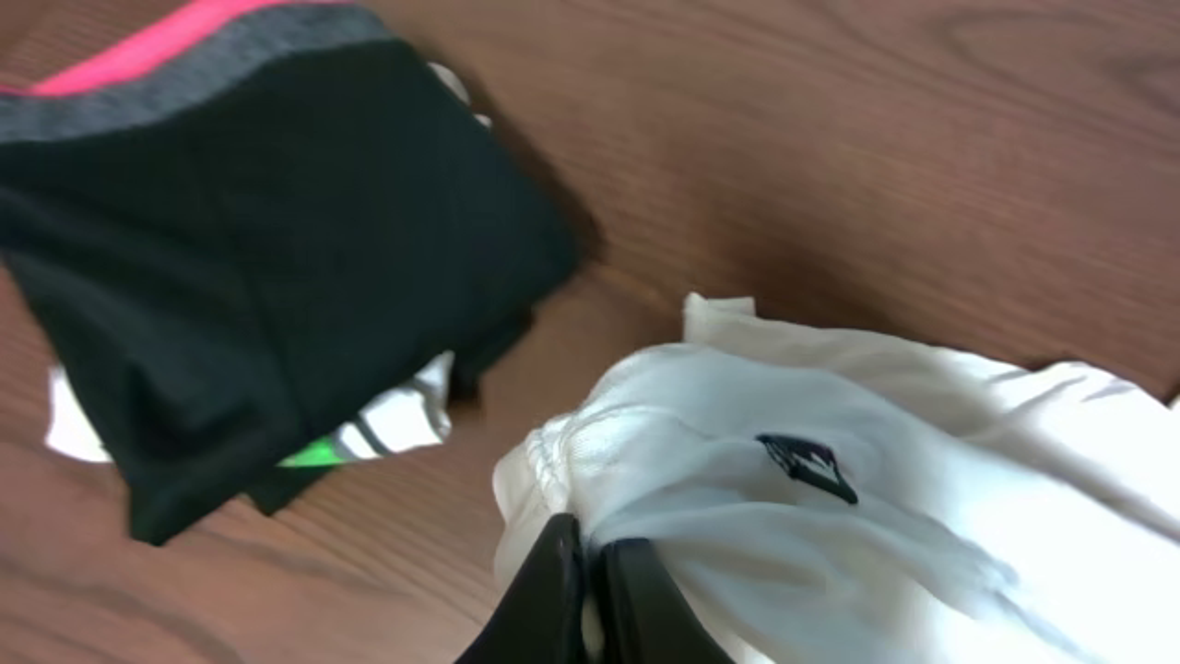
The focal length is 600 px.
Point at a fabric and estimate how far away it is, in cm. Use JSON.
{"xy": [281, 231], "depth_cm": 23.4}
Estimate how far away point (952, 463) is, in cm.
27.9
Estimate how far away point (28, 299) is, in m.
0.234
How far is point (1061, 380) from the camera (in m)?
0.295
